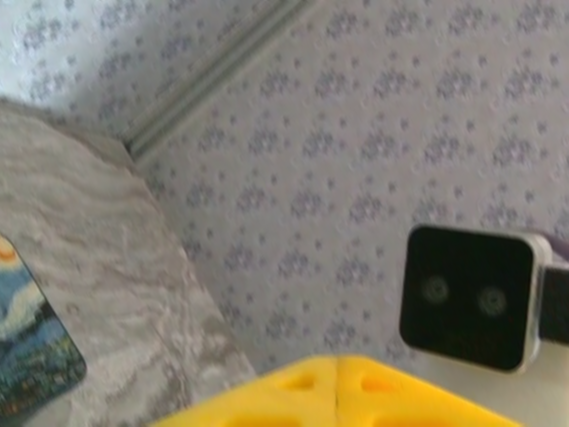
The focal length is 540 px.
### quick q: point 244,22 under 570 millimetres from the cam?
No.

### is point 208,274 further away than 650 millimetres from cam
Yes.

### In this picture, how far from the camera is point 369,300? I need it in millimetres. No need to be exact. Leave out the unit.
721

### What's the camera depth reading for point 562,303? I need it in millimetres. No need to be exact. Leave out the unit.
149

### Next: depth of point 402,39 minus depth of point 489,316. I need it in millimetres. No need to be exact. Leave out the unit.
561

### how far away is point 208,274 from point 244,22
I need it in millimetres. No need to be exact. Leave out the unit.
375

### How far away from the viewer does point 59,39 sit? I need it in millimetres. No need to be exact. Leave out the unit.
631

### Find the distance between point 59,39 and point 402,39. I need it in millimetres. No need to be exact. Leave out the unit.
432

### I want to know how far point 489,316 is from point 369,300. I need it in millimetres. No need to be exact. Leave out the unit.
570

